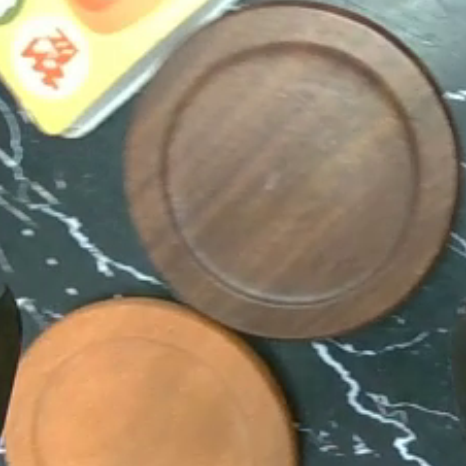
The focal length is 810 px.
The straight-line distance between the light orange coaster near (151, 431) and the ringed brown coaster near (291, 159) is eighty-nine millimetres.
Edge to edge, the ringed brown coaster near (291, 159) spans eighty-seven millimetres.
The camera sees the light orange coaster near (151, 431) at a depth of two hundred thirty-four millimetres.
